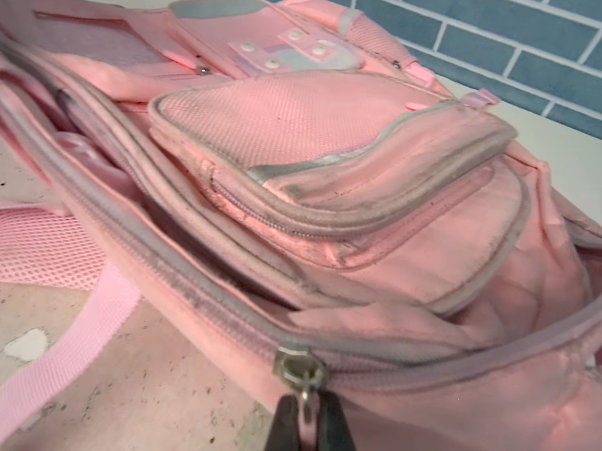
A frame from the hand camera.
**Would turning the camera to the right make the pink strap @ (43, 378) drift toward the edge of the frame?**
yes

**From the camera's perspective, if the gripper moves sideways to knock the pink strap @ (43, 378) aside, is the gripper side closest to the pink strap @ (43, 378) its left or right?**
left

